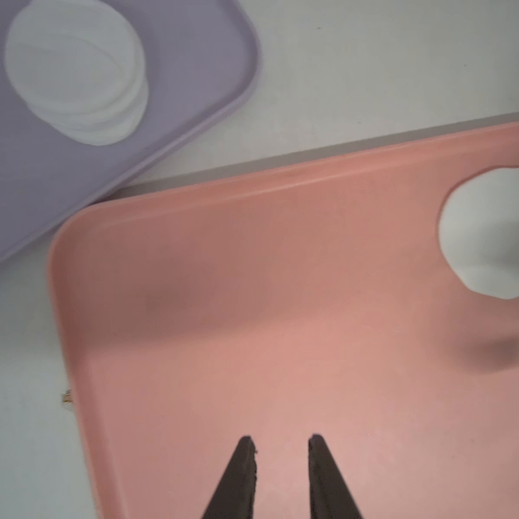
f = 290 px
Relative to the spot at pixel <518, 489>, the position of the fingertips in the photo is higher.
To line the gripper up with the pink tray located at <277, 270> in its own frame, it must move 0.1 in up.
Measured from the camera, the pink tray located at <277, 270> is 7.5 in away.
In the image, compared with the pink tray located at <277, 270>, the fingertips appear lower.
